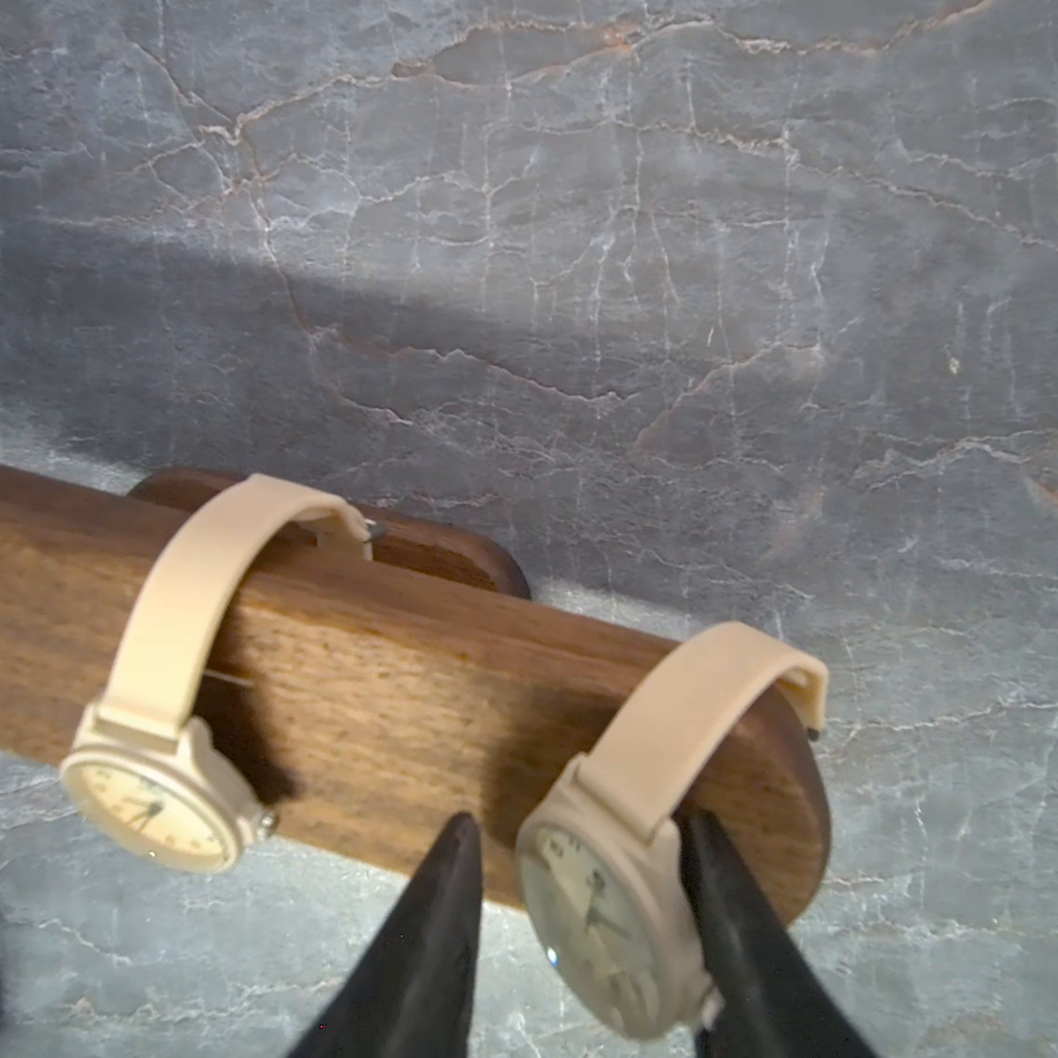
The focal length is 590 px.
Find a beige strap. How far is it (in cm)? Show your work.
Position in the image: (638, 743)
Endpoints: (590, 790), (804, 653)
Apparent span = sqrt((804 - 590)^2 + (790 - 653)^2) = 254 px
Actual span: about 3.6 cm
Distance from the camera = focal length * actual span / apparent span = 590 * 3.6 / 254 = 8.4 cm
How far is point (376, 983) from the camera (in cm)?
6.5
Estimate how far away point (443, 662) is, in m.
0.089
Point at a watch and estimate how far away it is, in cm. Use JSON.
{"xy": [598, 839], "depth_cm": 7.4}
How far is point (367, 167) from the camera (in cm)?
18.4
